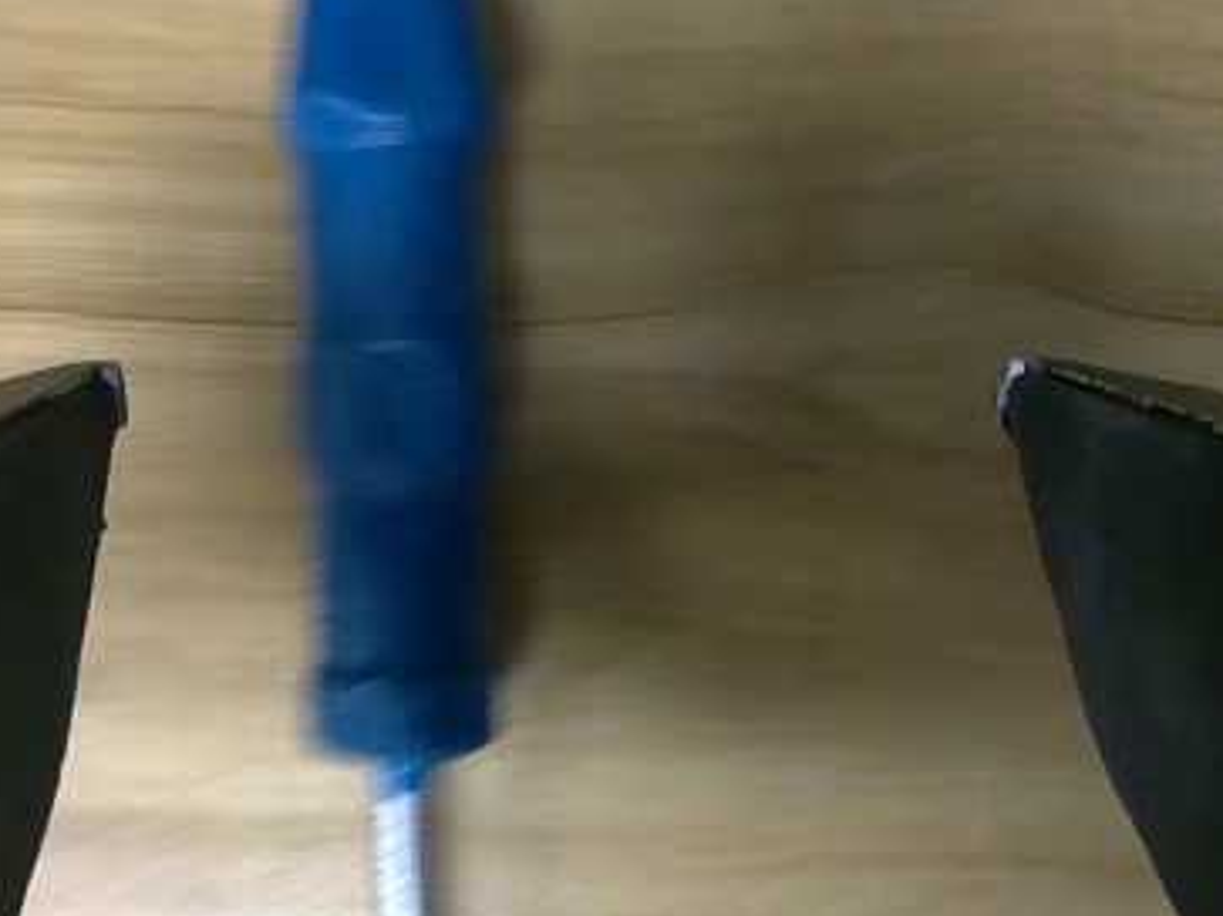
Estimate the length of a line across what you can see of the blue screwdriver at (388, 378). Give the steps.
Real size ≈ 1.8 cm
Endpoints: (301, 378), (490, 378)
Size in pixels = 490 - 301 = 189 px
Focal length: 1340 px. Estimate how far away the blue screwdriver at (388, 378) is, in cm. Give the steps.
Depth = focal length × real size / size in pixels = 1340 × 1.8 / 189 = 12.8 cm
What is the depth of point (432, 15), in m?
0.13
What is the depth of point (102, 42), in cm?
14.6
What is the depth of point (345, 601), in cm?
12.4
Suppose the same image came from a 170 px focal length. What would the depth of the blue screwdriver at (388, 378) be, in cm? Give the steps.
Depth = focal length × real size / size in pixels = 170 × 1.8 / 189 = 1.6 cm
